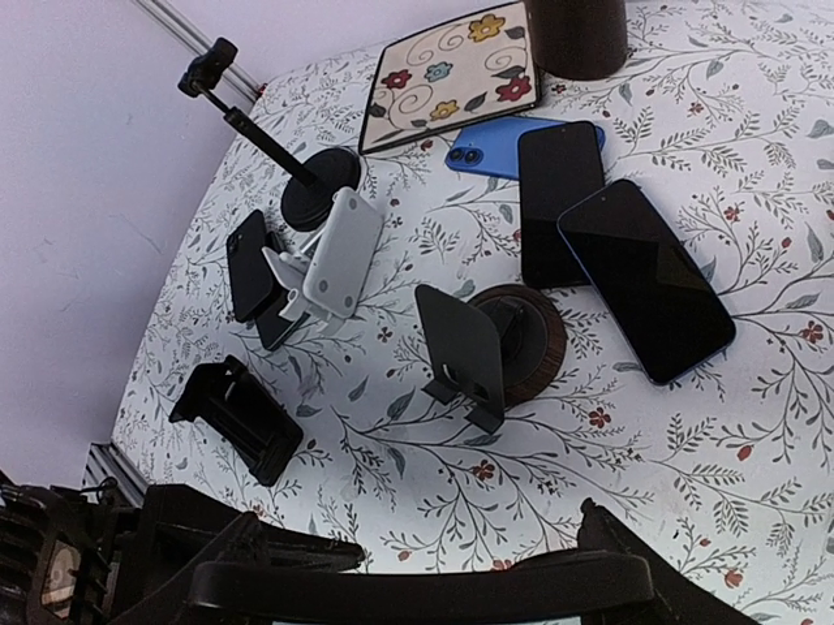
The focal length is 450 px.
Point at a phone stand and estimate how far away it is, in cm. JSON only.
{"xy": [497, 345], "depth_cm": 24.8}
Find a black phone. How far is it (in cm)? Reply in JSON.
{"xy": [560, 163], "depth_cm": 33.8}
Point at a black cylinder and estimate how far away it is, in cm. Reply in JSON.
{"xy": [580, 35], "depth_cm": 32.3}
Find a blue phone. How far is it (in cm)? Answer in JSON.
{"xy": [485, 149], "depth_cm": 39.7}
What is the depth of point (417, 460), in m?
0.325
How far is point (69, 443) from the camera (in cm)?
57.9
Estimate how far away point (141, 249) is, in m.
0.668
